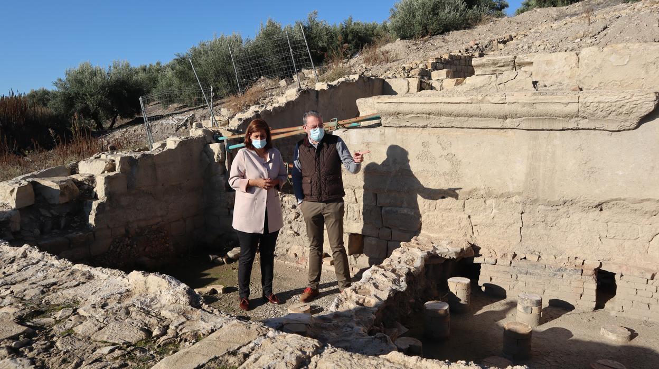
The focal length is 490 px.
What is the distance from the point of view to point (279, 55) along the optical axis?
1305 centimetres

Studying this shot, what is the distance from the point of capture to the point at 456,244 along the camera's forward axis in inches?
196

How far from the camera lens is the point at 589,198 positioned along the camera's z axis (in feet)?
14.3

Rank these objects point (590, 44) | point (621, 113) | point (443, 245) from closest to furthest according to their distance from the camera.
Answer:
1. point (621, 113)
2. point (443, 245)
3. point (590, 44)

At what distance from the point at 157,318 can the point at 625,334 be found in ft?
11.4

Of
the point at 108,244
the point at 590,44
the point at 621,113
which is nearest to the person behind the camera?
the point at 621,113

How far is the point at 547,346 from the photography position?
3914mm

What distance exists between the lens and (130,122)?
16.1m

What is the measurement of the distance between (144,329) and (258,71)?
1079cm

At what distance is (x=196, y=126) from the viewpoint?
28.2ft

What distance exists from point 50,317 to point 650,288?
4614 mm

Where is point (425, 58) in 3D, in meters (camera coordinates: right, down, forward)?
(2.72, -3.55, 13.92)

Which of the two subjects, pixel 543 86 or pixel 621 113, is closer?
pixel 621 113

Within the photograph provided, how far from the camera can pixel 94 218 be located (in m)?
5.98

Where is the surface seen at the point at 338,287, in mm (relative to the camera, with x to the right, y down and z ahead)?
(97, 1151, 5500)

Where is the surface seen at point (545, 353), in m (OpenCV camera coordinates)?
(1.66, 1.30, 3.80)

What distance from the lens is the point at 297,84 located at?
1178 centimetres

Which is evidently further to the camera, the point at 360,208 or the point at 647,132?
the point at 360,208

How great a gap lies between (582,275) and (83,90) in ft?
53.6

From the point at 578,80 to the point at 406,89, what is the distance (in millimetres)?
5141

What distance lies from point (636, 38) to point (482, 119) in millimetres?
8860

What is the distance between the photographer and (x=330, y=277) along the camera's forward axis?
5.85m

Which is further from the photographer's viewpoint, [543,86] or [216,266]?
[216,266]
